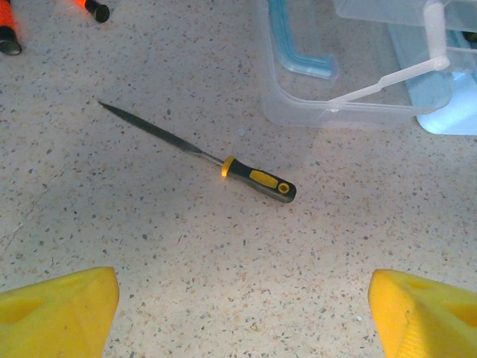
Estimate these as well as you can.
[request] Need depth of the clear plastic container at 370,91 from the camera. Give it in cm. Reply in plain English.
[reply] That's 21.6 cm.
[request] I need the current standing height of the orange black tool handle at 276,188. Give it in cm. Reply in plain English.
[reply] I'd say 1.7 cm.
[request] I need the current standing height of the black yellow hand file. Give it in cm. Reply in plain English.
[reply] It's 1.7 cm tall.
